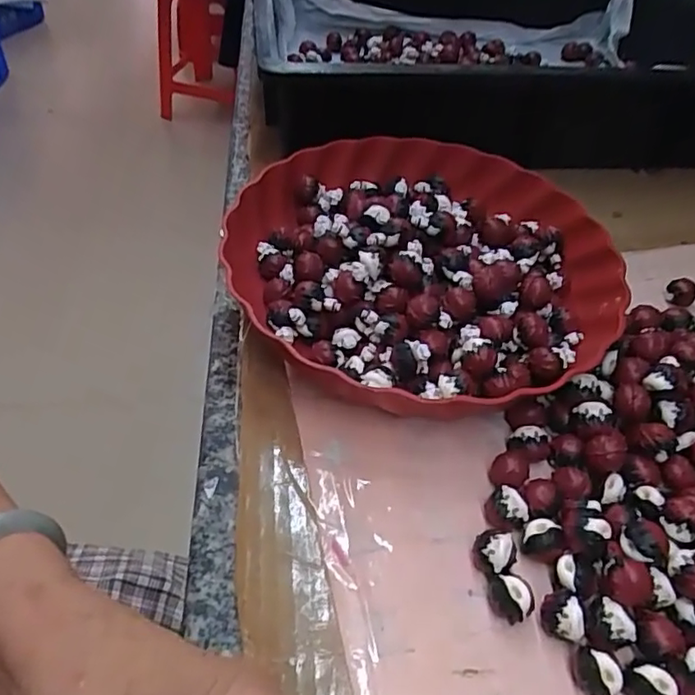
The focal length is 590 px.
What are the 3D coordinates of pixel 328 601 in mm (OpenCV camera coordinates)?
(-9, 114, 264)

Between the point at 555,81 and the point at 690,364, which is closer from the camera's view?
the point at 690,364

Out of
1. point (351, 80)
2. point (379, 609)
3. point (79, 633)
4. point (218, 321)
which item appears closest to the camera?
point (79, 633)

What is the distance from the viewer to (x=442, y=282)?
1.175 feet

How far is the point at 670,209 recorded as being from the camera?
0.53 m

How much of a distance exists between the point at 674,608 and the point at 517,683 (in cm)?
8.0

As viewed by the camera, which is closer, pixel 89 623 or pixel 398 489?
pixel 89 623

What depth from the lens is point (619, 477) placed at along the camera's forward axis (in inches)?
11.75

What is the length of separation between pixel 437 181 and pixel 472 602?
296 millimetres

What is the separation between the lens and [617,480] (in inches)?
11.72

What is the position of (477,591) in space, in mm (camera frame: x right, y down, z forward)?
(60, 113, 272)

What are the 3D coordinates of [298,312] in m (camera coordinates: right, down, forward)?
(-0.029, -0.021, 0.348)

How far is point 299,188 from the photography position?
42.5 cm

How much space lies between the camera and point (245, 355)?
0.36 m

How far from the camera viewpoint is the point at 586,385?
1.058 feet

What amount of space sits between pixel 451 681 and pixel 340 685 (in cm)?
4.7

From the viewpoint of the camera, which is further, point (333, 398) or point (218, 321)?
point (218, 321)

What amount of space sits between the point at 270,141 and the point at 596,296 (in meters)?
0.34

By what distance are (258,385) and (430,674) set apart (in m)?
0.18

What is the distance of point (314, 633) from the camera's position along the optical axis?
0.834ft

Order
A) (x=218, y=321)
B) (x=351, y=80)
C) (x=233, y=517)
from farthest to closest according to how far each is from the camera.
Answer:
(x=351, y=80), (x=218, y=321), (x=233, y=517)

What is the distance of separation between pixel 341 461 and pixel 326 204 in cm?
21.0

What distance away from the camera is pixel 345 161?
474mm
